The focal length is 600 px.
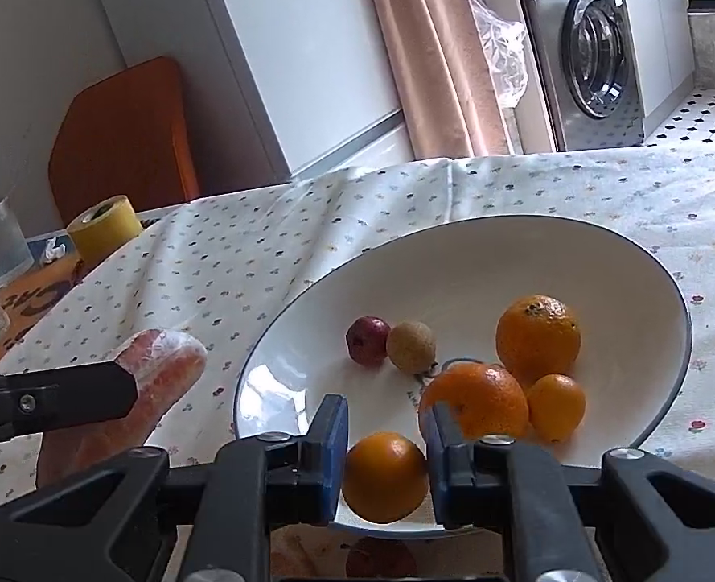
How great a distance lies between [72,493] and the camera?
79 millimetres

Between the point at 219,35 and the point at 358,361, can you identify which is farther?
the point at 219,35

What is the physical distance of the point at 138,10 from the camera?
3.867 ft

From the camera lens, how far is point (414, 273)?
1.130ft

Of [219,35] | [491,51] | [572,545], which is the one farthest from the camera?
[491,51]

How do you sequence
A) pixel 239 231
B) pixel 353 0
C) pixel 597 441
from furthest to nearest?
pixel 353 0 > pixel 239 231 > pixel 597 441

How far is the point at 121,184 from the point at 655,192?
112.6cm

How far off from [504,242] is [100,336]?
0.337 m

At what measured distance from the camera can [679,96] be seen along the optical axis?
2.250 metres

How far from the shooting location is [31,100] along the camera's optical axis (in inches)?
49.42

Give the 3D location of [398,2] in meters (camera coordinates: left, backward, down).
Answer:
(-0.082, -1.178, -0.615)

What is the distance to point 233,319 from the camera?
424 millimetres

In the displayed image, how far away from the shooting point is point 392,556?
20.7 cm

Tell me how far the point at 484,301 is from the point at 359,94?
98.0cm

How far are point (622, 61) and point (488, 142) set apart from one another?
890 millimetres

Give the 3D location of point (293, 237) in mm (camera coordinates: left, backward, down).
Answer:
(55, -505, -45)

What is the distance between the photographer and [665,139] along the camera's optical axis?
2.053 metres

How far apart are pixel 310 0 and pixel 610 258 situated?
3.279 ft

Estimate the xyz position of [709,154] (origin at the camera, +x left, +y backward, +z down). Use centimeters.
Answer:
(-27.4, -40.2, -10.5)

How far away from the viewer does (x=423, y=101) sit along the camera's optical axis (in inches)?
50.42

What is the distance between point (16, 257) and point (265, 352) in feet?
1.932

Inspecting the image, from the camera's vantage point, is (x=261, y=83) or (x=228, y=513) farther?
(x=261, y=83)

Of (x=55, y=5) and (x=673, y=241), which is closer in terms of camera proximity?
(x=673, y=241)
